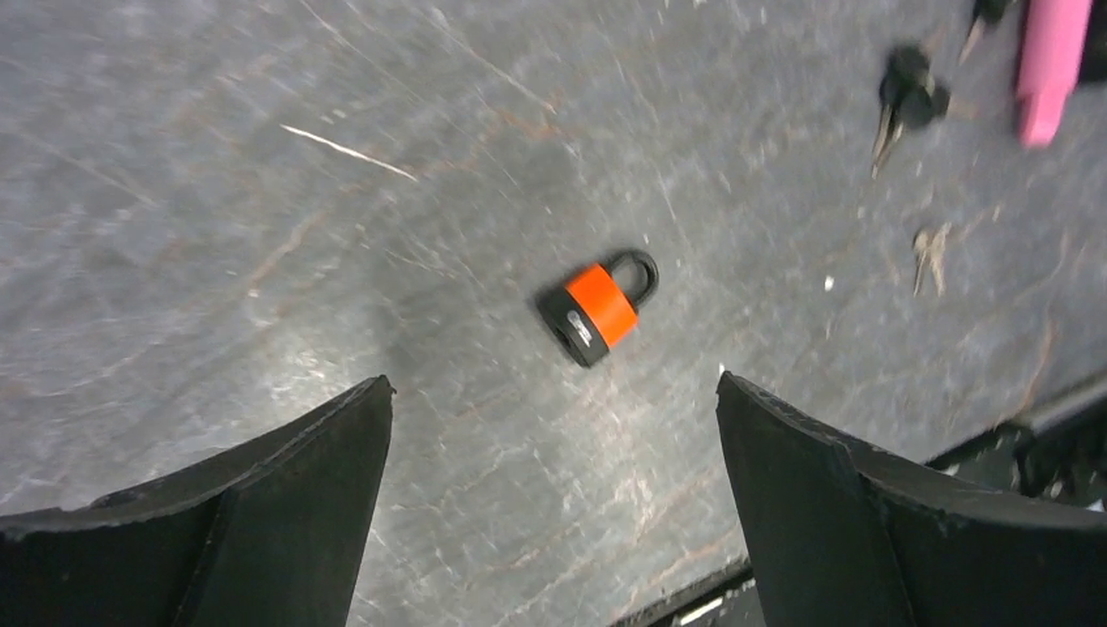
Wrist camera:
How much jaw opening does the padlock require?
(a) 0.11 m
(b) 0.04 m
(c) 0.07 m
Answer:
(b) 0.04 m
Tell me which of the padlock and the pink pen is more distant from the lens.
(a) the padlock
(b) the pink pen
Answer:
(b) the pink pen
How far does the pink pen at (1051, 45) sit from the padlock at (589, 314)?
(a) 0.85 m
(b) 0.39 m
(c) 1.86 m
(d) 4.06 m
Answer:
(b) 0.39 m
